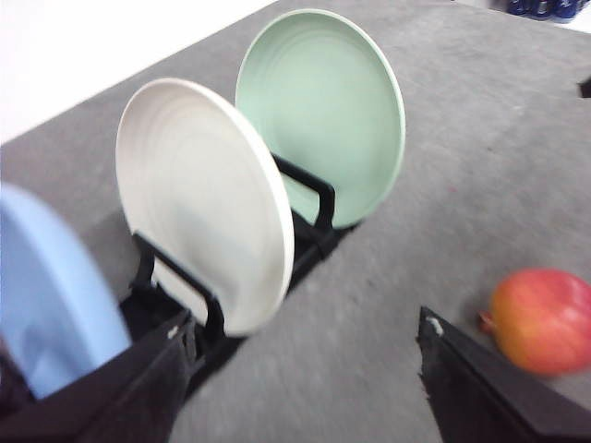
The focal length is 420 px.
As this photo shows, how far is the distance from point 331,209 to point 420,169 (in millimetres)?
169

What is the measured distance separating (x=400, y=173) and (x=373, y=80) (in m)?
0.16

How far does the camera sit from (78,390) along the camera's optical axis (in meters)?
0.08

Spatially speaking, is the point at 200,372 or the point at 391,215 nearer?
the point at 200,372

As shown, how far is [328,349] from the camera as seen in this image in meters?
0.36

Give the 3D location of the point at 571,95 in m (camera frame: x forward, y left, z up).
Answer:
(0.604, -0.378, 0.180)

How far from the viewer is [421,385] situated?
0.34 m

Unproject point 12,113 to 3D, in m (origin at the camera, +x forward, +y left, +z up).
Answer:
(0.609, 0.427, 0.155)

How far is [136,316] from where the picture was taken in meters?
0.39

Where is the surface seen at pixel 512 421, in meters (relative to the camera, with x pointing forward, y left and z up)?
(0.077, -0.037, -0.037)

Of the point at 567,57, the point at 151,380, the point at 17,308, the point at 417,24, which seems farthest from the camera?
the point at 417,24

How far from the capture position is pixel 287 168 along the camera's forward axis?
0.41 metres

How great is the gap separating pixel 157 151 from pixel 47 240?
0.17 metres

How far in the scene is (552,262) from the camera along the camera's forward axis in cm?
41.4

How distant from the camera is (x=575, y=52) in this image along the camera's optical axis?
68.8 cm

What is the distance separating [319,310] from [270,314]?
0.09m

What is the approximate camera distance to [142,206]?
0.40 m

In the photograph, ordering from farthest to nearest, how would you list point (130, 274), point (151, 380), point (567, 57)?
point (567, 57)
point (130, 274)
point (151, 380)

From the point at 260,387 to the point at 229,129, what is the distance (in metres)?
0.21

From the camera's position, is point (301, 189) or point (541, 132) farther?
point (541, 132)

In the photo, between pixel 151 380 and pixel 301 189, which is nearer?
pixel 151 380

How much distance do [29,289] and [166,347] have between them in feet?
0.70

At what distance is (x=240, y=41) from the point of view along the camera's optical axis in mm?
775
